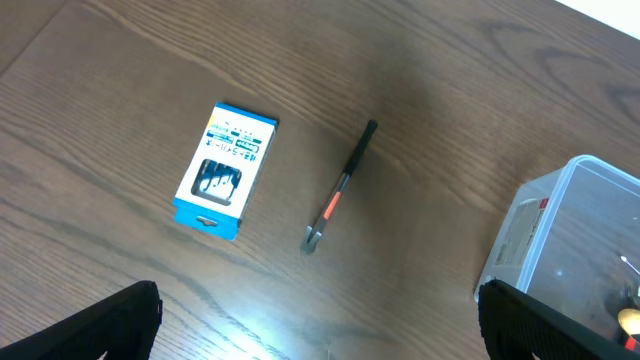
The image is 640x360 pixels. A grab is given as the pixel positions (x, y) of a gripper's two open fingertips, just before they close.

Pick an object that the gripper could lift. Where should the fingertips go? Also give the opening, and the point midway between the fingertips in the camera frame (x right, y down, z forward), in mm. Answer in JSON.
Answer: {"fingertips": [[329, 178], [353, 191]], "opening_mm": 32, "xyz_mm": [24, 6, 396]}

